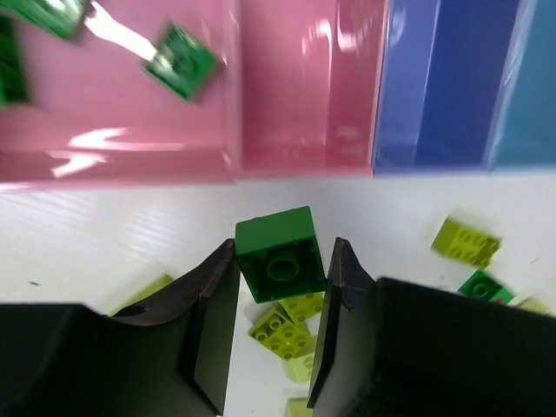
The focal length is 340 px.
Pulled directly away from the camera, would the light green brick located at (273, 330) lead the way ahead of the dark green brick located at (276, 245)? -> Yes.
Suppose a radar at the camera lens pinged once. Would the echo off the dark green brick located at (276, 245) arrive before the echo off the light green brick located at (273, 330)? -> Yes.
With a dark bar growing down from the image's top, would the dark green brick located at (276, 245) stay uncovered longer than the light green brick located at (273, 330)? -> No.
